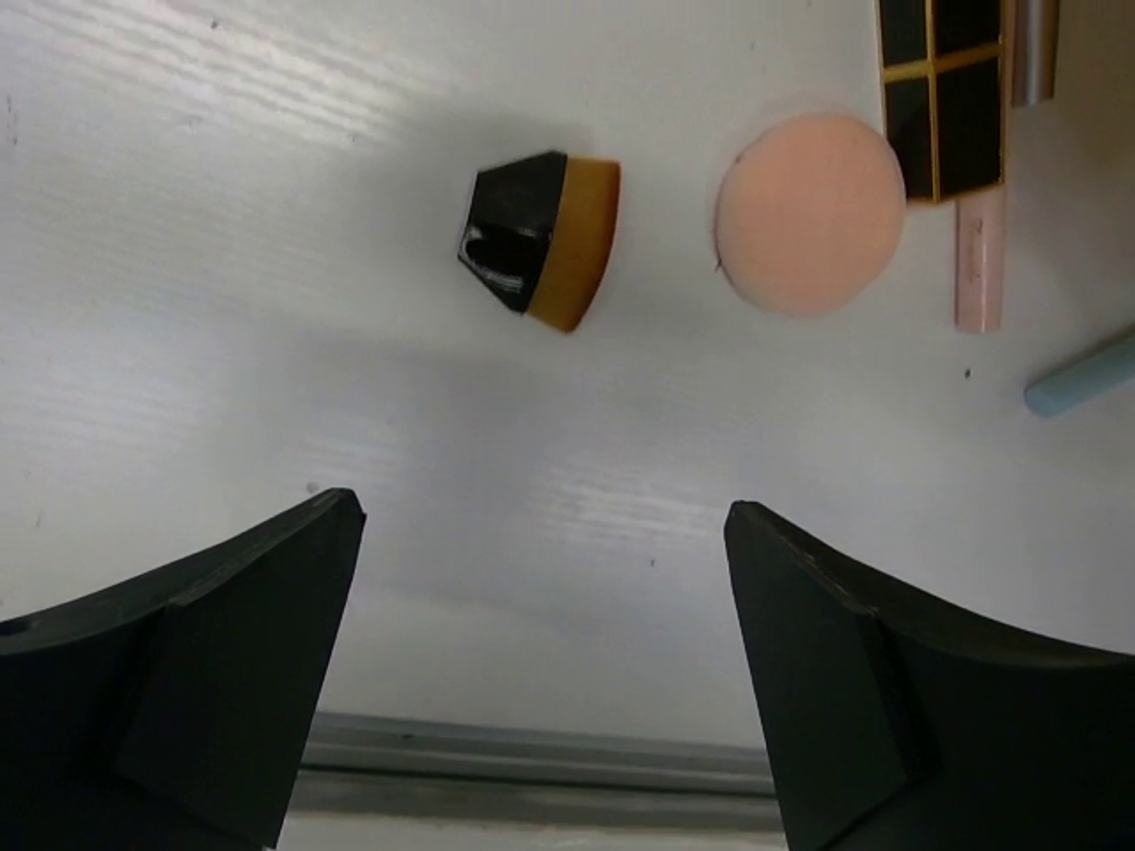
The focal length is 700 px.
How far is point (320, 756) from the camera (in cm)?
25.4
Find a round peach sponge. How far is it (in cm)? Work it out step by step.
Pixel: (811, 213)
Endpoints: (810, 112), (810, 314)
Size in the image = 314 - 112 = 202 px
True size: about 5.9 cm
Distance from the camera = focal length * true size / size in the image = 700 * 5.9 / 202 = 20.4 cm
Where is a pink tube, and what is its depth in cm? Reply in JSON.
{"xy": [981, 266], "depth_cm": 22.2}
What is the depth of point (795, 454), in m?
0.24
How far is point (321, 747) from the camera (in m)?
0.25
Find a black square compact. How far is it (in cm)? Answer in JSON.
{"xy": [940, 98], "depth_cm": 18.8}
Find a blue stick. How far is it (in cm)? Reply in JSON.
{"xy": [1082, 376], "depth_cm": 24.9}
